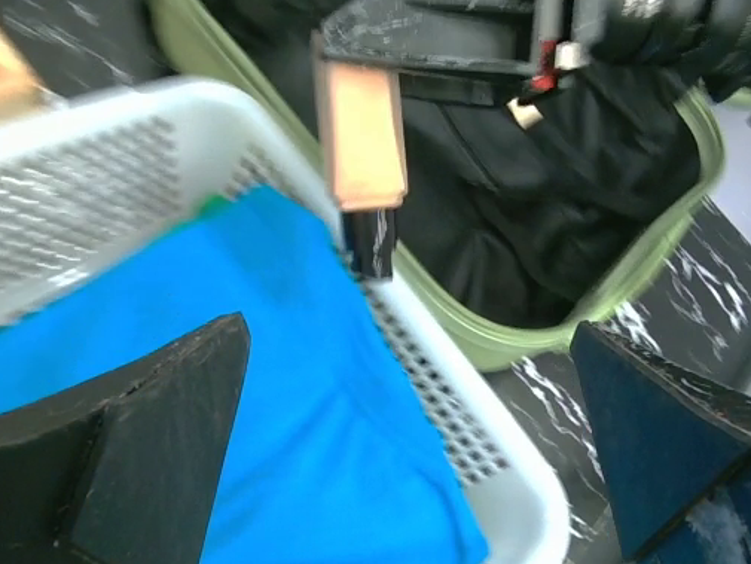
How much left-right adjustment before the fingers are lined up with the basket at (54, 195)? left by 20.5 centimeters
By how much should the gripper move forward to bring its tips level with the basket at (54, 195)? about 15.3 centimeters
